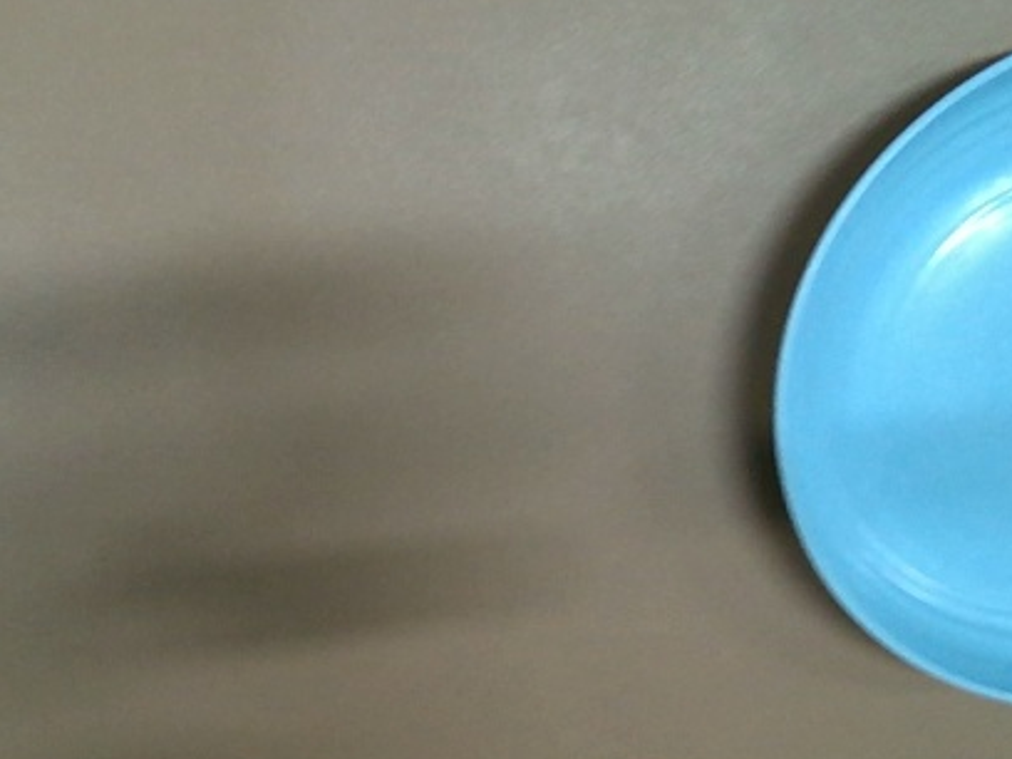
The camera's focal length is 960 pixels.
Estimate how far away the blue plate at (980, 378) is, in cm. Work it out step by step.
True size ≈ 17.6 cm
Opposite edges: (979, 75), (979, 693)
Apparent size = 693 − 75 = 618 px
Depth = focal length × true size / apparent size = 960 × 17.6 / 618 = 27.3 cm
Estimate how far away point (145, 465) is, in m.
0.311
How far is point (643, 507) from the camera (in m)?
0.304
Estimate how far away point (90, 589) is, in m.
0.322
